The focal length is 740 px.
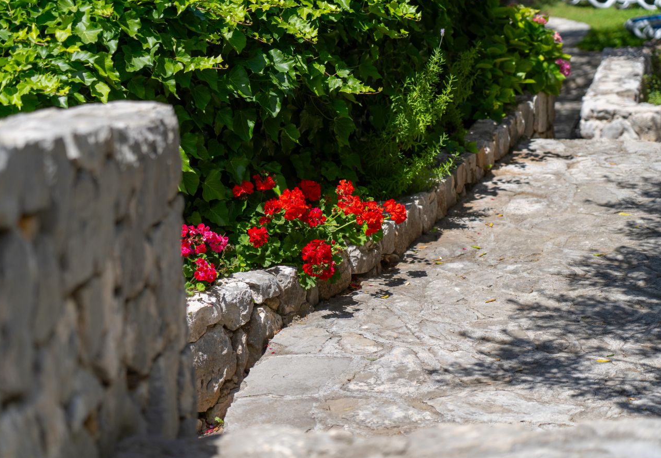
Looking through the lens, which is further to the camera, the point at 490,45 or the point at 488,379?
the point at 490,45

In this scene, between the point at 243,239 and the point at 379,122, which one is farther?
the point at 379,122

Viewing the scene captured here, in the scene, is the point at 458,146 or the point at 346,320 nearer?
the point at 346,320

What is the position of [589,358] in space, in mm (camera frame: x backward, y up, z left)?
(-3941, -689, -1375)

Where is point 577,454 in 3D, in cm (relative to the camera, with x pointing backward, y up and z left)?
(-207, -63, -69)

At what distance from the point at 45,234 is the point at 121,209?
0.37 m

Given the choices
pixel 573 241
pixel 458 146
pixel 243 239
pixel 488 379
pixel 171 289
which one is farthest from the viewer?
pixel 458 146

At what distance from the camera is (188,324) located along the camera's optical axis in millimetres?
3755

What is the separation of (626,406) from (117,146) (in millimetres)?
2691

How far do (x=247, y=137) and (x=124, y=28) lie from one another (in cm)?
97

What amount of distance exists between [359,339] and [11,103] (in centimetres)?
222

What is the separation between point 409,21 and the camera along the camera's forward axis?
6117mm

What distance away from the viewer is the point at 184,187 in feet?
14.0

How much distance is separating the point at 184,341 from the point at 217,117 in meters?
2.31

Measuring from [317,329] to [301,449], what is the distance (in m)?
2.37

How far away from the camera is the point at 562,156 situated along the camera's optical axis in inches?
303

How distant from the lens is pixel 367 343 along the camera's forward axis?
4.21 metres

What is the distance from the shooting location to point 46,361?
1.55m

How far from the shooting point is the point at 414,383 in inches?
148

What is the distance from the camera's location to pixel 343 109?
5.11 meters

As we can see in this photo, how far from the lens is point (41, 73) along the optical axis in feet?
12.2

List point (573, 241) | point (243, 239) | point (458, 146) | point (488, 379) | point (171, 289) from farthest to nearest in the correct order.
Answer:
1. point (458, 146)
2. point (573, 241)
3. point (243, 239)
4. point (488, 379)
5. point (171, 289)

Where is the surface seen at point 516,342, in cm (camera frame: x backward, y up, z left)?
(-418, -64, -105)
